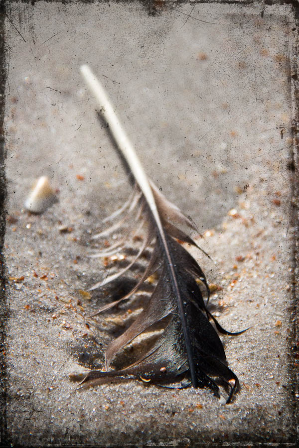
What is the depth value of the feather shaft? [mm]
60 millimetres
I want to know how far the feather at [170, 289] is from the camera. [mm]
53 millimetres
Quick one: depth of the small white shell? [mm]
61 millimetres
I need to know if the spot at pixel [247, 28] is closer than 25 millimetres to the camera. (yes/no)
no
